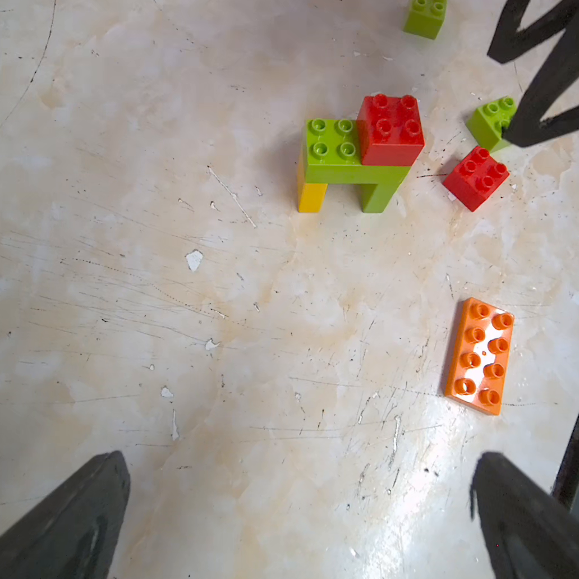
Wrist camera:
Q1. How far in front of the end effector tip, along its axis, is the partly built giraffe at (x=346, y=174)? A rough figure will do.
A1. approximately 0.17 metres

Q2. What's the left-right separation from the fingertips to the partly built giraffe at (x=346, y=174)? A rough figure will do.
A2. right by 0.03 metres

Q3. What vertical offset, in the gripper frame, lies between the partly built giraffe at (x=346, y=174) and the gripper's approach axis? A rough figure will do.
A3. up by 0.03 metres

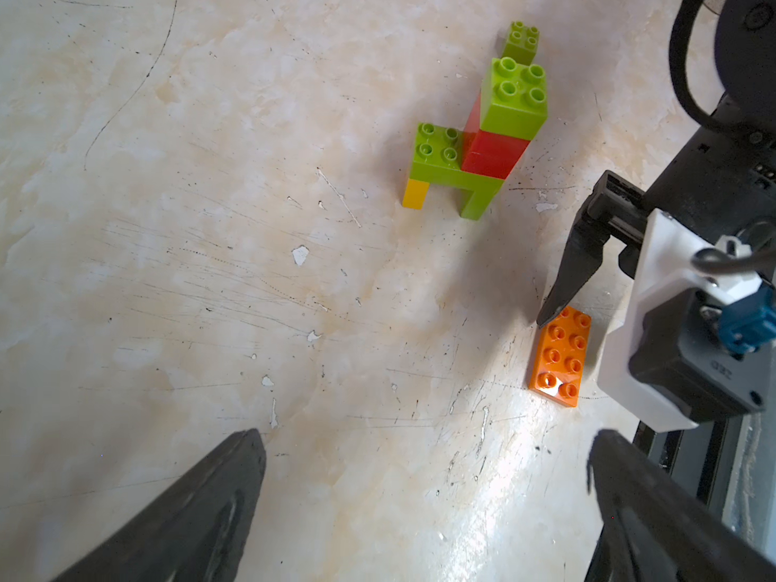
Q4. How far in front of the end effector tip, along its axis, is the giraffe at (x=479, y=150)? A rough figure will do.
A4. approximately 0.15 metres

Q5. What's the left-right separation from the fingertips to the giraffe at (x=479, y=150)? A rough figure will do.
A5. right by 0.04 metres

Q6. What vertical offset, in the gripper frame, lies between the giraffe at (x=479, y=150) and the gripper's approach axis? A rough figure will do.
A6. up by 0.04 metres

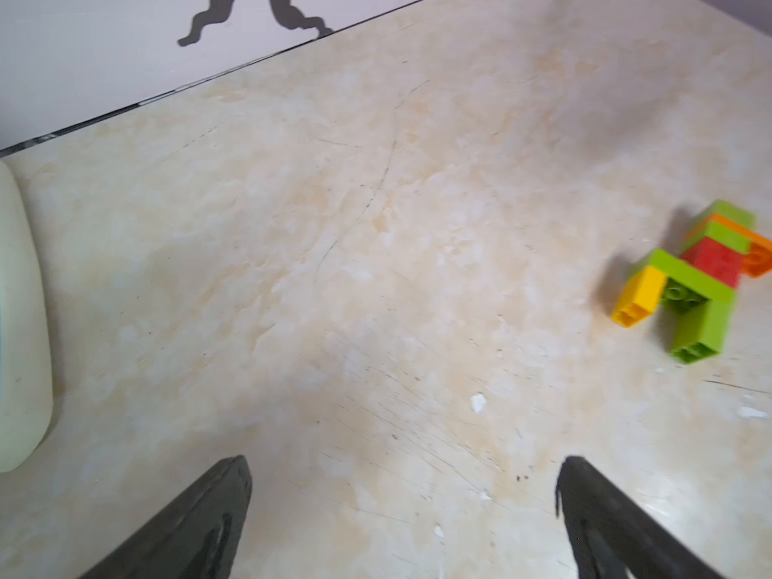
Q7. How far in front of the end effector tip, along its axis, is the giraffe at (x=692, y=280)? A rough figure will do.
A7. approximately 0.17 metres

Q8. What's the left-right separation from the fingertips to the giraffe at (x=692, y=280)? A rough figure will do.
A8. right by 0.23 metres

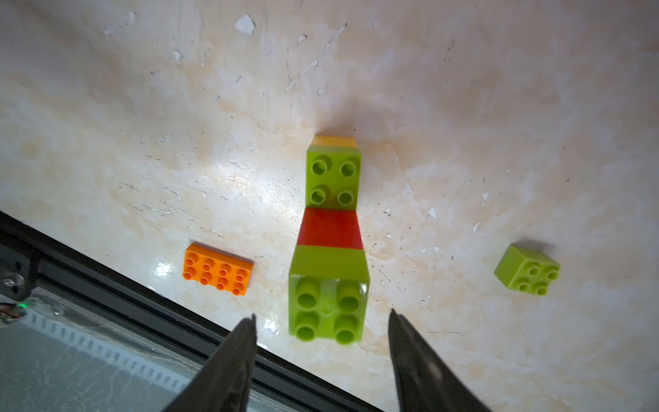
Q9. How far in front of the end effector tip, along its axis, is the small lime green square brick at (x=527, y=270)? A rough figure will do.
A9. approximately 0.09 metres

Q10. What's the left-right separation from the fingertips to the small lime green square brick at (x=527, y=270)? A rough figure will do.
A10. right by 0.17 metres

